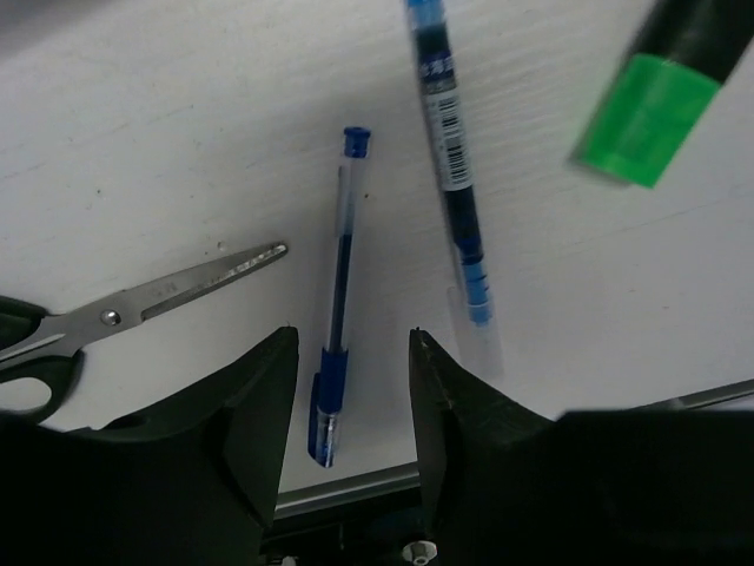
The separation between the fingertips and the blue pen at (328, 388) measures 47 mm.
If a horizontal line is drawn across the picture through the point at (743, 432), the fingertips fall above it.
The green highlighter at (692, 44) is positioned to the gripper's right.
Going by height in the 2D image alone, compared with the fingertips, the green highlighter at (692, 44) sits higher.
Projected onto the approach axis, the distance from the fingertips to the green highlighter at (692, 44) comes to 46 mm.
